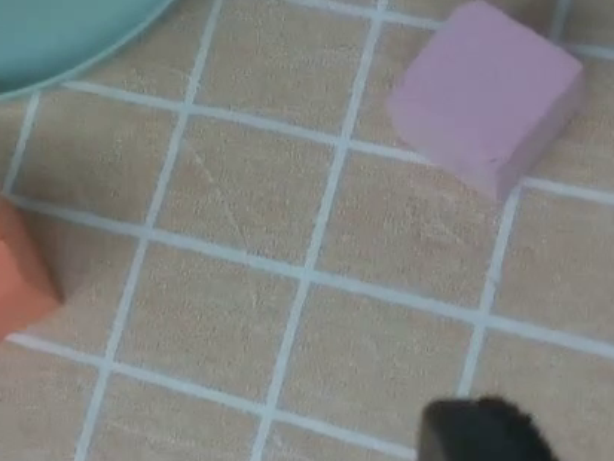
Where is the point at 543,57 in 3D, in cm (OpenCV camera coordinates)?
(5.9, -4.4, 35.4)

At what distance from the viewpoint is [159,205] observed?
1.297 feet

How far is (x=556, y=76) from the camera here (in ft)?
1.155

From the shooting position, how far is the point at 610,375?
368 mm

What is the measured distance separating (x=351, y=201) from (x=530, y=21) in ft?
0.232

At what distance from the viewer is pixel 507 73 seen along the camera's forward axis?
354mm

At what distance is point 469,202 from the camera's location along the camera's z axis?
38.3 cm

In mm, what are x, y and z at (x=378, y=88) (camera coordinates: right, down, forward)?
(20, -41, 394)

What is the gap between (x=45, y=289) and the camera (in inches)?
15.00

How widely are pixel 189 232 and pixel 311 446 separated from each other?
7.0 centimetres

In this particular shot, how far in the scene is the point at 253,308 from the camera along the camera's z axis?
1.262 feet

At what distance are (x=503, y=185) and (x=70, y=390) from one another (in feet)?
0.438

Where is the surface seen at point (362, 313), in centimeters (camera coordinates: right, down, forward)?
(1.5, 2.3, 38.0)

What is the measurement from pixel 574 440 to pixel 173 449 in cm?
10.5

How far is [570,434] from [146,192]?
0.437ft

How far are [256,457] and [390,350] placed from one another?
1.84 inches

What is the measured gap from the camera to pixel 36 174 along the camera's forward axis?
40.4 cm

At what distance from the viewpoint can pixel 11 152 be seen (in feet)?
1.333
